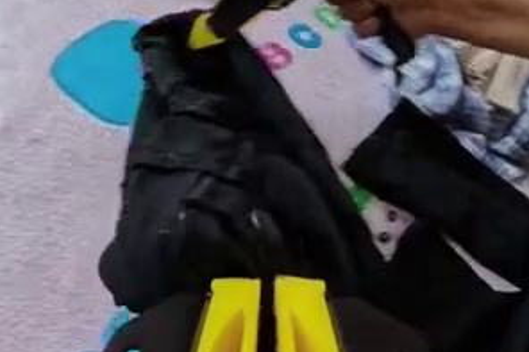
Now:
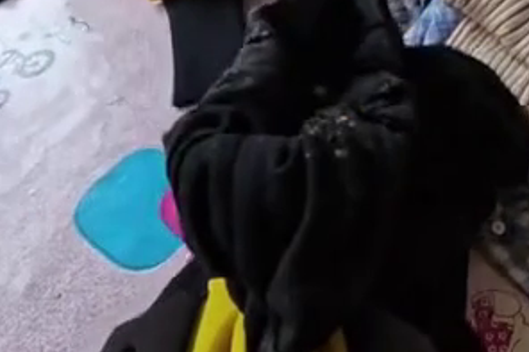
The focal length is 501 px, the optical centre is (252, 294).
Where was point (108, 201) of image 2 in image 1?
[86, 60]
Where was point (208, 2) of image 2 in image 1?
out of view
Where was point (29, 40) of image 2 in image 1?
out of view
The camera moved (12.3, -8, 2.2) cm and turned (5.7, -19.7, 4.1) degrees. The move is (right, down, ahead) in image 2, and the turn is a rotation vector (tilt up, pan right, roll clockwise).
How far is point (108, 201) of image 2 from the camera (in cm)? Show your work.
Match in image 1: (86, 60)
Lens distortion: too large to triangulate
Depth by eye ~ 45.3 cm
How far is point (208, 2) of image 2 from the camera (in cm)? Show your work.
Match in image 1: out of view, so can't triangulate
Depth by eye ~ 53.0 cm
